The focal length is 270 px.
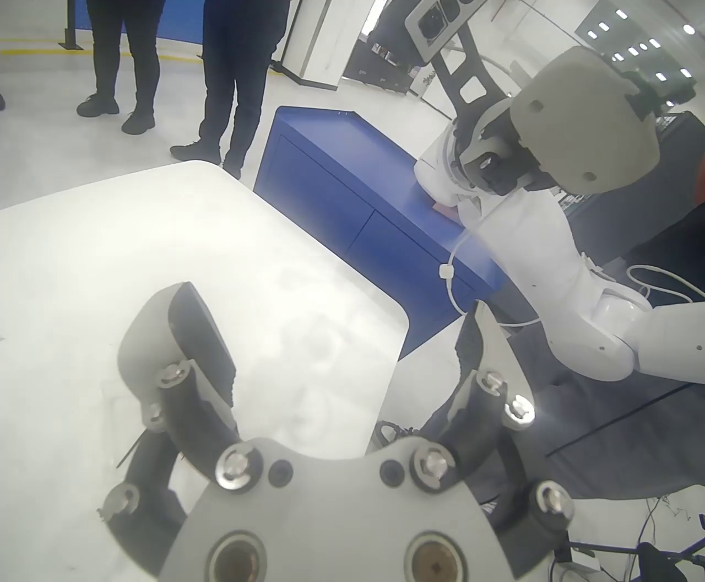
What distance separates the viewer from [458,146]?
0.227 metres

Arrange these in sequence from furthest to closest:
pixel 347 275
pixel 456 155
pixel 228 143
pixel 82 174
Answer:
pixel 228 143
pixel 82 174
pixel 347 275
pixel 456 155

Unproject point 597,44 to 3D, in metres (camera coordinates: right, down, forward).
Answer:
(4.391, -4.221, 3.859)

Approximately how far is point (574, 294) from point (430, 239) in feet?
1.030

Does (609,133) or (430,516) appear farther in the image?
(609,133)

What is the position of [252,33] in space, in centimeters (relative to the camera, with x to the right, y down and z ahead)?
(-41.6, -118.7, 114.3)

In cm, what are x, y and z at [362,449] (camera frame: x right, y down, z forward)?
(2.7, 21.7, 35.6)

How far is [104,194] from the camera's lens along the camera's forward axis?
41.0cm

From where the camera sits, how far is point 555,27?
4.117 metres

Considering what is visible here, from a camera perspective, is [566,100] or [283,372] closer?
[566,100]

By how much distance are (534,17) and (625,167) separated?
7223mm

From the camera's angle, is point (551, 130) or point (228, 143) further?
point (228, 143)

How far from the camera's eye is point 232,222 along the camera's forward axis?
513mm

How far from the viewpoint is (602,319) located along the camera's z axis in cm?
28.2

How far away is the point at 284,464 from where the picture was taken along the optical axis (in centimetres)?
6.0

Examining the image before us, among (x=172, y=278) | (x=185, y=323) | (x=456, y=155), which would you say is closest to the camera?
(x=185, y=323)

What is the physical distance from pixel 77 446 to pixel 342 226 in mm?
571

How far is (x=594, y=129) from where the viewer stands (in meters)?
0.098

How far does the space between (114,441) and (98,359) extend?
9.5 centimetres

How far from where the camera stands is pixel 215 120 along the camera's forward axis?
1509mm

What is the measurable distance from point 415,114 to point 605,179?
6551 mm

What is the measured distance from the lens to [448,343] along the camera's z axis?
5.972ft

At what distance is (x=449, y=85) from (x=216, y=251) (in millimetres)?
406
